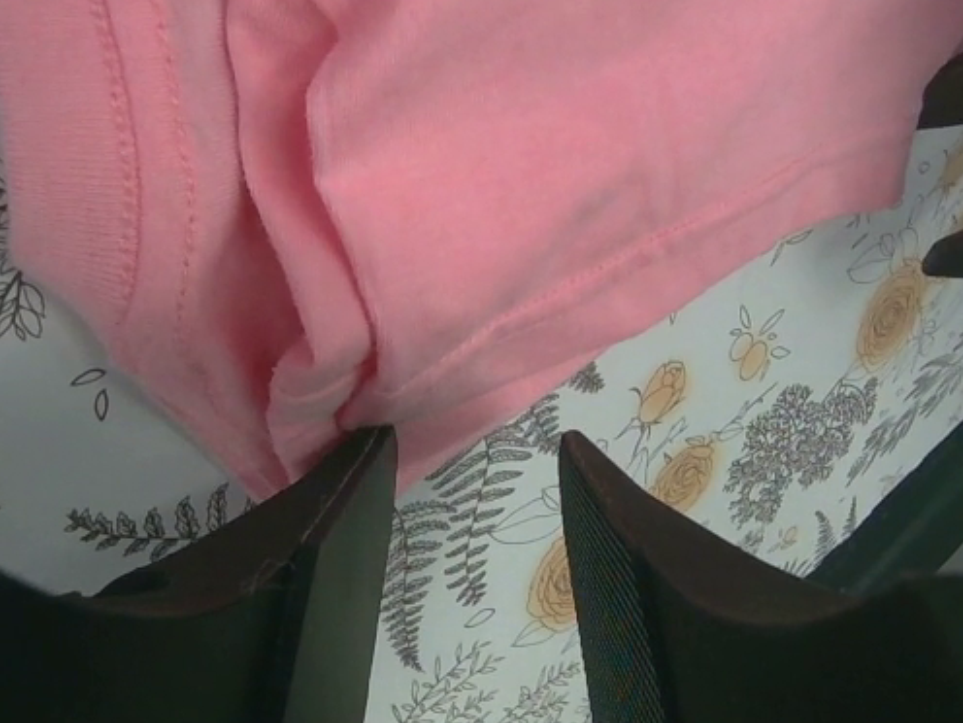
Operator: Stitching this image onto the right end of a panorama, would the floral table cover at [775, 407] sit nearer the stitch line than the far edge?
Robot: No.
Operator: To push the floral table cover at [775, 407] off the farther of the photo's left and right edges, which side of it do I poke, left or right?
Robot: Right.
